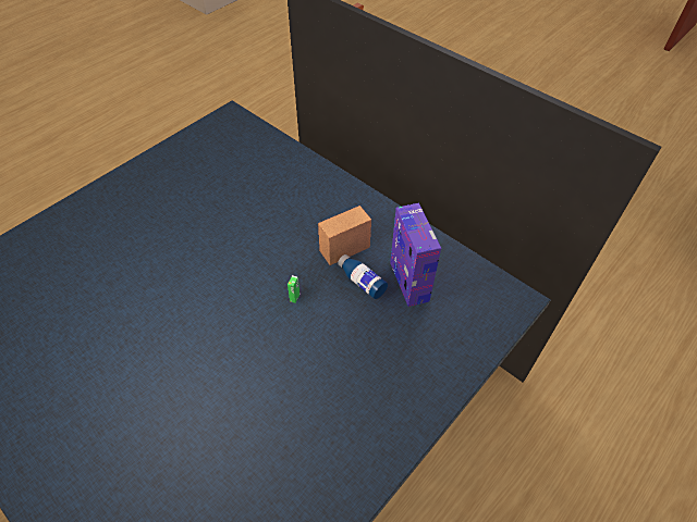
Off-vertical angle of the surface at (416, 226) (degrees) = 90
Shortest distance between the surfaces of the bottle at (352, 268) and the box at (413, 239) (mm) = 31
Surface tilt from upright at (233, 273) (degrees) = 90
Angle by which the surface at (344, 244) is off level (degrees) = 90
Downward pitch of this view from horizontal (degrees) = 52
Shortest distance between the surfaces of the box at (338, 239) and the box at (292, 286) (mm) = 104
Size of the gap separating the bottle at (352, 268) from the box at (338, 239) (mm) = 11
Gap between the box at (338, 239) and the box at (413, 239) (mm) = 66
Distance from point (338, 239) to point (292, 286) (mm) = 151
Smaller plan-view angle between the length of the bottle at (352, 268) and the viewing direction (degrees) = 45
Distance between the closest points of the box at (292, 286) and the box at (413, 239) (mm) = 222
